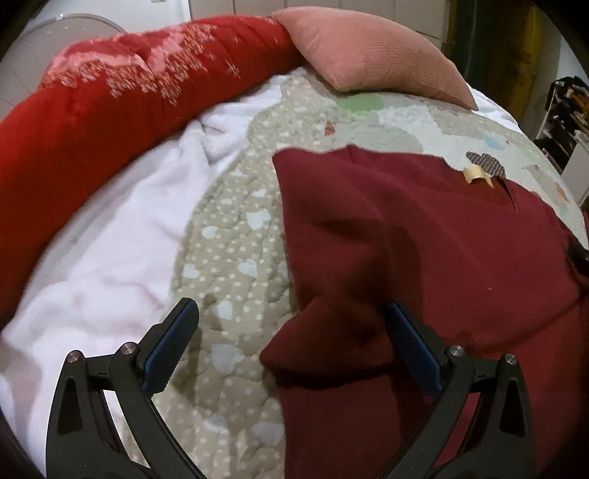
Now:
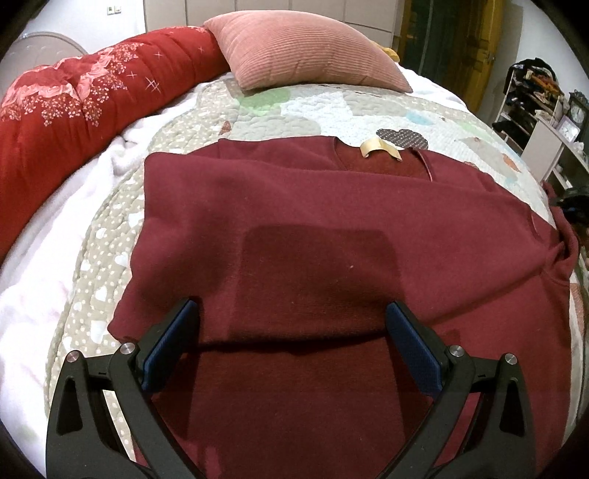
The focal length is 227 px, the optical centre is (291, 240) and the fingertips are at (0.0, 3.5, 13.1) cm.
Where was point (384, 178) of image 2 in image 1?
[494, 207]
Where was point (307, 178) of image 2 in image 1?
[443, 202]
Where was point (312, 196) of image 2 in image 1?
[453, 221]
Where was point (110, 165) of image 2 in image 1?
[201, 151]
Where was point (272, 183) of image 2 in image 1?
[420, 202]
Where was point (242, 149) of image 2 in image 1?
[369, 158]
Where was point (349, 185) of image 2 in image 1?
[473, 213]
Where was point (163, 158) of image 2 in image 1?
[300, 155]
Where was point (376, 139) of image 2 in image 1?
[476, 167]
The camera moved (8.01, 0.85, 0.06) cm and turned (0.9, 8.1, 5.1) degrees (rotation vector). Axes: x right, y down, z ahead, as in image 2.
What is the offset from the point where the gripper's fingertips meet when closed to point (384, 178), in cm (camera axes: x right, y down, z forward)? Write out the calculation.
Match in image 1: (494, 207)
Lens distortion: too large to triangulate
Estimated depth ~ 16.4 cm
Right of the camera ~ 7.4 cm
Down from the camera ~ -4.9 cm
From the fingertips = (right, down, depth) - fingertips = (7.4, -4.9, 16.4) - (0.0, 3.5, 13.1) = (7.4, -8.4, 3.3) cm
Between the fingers? no
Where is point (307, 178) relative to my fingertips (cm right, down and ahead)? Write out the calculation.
Match in image 1: (443, 202)
Lens distortion: too large to triangulate
Estimated depth ~ 15.9 cm
Right of the camera ~ 1.2 cm
Down from the camera ~ -4.5 cm
From the fingertips = (right, down, depth) - fingertips = (1.2, -4.5, 15.9) - (0.0, 3.5, 13.1) = (1.2, -8.0, 2.8) cm
Between the fingers? no
